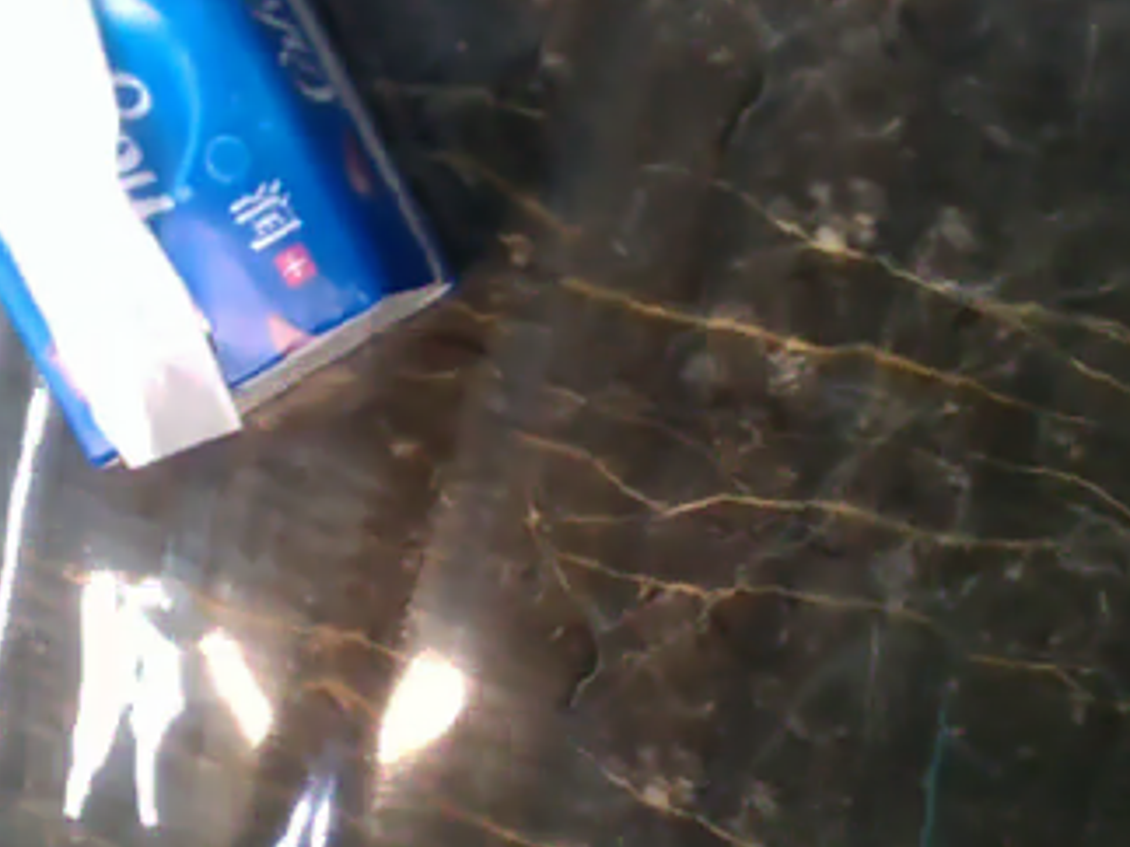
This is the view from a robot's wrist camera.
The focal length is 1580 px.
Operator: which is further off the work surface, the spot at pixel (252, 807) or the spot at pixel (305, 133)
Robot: the spot at pixel (305, 133)
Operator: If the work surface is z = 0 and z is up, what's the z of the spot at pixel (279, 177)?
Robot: about 4.5 centimetres
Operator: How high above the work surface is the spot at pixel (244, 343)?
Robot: about 4.5 centimetres
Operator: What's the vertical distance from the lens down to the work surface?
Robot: about 37.0 centimetres
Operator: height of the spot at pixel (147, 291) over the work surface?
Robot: about 5.0 centimetres
